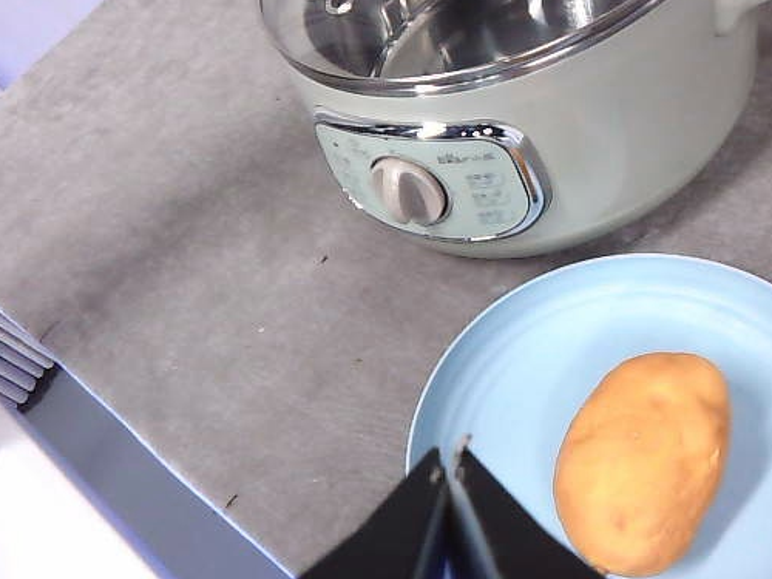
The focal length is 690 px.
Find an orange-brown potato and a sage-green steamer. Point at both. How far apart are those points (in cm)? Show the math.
Orange-brown potato: pixel (646, 459), depth ≈ 25.8 cm
Sage-green steamer: pixel (639, 132), depth ≈ 31.4 cm
Gap across the image ≈ 13.8 cm
Depth gap = 31.4 - 25.8 = 5.6 cm
Straight-line distance = √(gap across the image² + depth gap²) = √(13.8² + 5.6²) = 14.9 cm
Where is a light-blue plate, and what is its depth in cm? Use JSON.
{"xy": [516, 351], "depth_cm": 35.8}
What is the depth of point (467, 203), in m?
0.327
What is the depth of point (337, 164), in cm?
35.6
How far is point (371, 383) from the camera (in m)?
0.386
